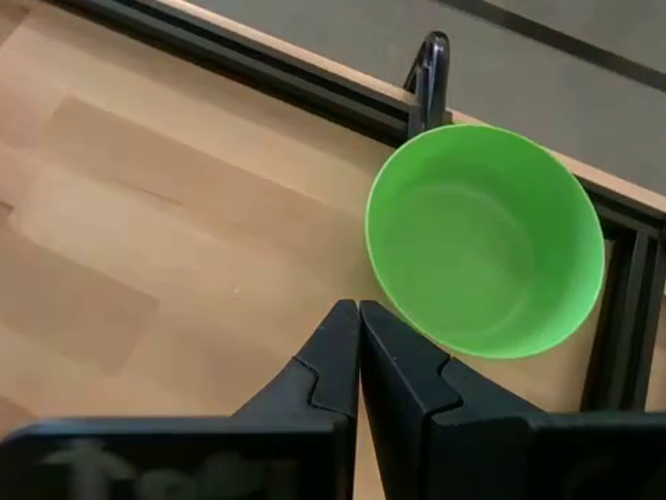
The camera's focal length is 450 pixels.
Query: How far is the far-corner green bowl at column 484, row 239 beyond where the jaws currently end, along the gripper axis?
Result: 15.8 centimetres
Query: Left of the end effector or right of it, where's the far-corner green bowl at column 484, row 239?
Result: Right
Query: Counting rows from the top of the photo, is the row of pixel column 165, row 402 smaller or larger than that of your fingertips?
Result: Larger
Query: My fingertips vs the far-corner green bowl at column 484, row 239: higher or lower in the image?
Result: Lower
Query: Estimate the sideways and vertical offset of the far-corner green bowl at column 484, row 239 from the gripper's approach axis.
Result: Right 8.4 centimetres, then down 3.4 centimetres
